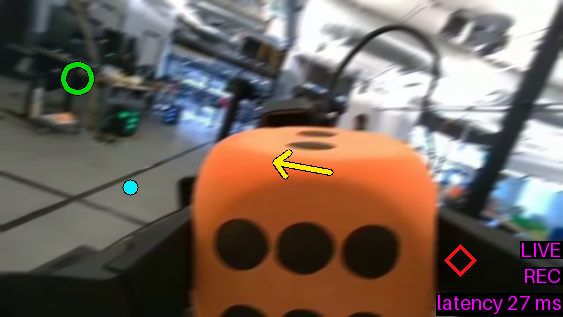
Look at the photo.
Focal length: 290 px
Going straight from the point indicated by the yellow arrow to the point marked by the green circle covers 4.57 m.
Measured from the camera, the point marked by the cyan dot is 2.87 m away.
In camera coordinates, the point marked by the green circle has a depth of 3.64 m.
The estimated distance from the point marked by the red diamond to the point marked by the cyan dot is 3.22 m.
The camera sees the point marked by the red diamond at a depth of 0.08 m.
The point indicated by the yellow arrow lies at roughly 0.08 m from the camera.
